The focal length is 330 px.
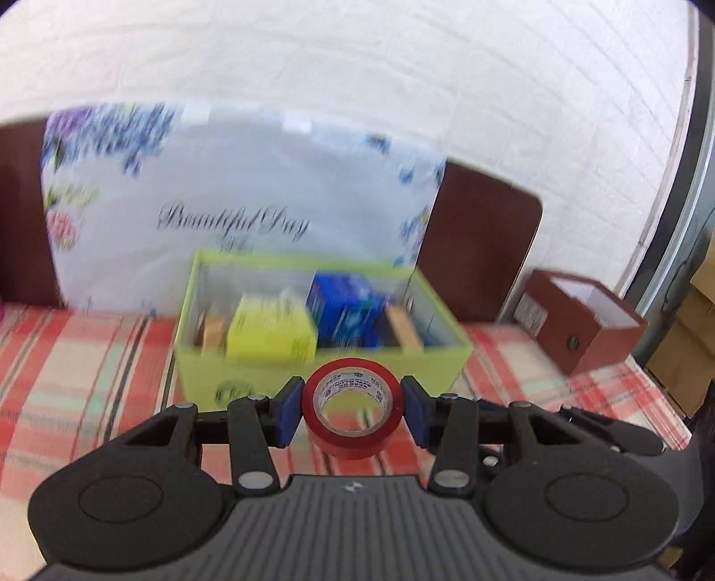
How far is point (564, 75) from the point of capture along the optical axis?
0.346 metres

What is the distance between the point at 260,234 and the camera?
0.362 m

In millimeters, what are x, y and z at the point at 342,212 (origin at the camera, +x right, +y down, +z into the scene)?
(-12, -103, 375)

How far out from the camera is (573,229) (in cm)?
53.3

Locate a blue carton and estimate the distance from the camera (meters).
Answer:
(344, 309), 0.322 meters

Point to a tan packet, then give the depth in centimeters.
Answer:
[402, 331], 33.4 centimeters

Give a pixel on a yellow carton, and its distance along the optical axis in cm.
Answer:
[268,335], 23.4 cm

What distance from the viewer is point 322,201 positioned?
0.361 metres

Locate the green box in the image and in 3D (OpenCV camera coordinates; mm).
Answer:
[275,372], at (-64, 58, 267)

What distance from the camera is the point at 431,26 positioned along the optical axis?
0.284 meters

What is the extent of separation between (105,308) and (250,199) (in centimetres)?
24.5

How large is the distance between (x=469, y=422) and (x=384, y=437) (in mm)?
47

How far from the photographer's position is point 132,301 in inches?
13.93

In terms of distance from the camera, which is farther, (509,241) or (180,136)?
(509,241)

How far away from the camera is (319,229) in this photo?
0.379 meters

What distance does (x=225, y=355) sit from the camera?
24.5 centimetres

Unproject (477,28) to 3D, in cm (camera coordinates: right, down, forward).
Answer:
(15.6, -34.5, 29.1)

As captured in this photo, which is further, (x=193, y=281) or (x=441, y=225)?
(x=441, y=225)

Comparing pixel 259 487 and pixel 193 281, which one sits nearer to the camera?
pixel 259 487

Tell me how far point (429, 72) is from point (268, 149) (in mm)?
213

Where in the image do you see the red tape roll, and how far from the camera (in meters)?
(353, 409), 0.329 meters

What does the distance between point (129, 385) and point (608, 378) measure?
758mm
